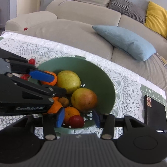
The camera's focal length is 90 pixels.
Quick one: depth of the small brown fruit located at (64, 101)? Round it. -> 22 cm
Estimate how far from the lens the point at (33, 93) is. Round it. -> 9 cm
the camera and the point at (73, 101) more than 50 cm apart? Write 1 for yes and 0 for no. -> 0
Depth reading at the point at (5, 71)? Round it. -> 9 cm
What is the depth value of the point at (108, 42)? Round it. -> 64 cm
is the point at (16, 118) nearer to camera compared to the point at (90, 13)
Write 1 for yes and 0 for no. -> 1
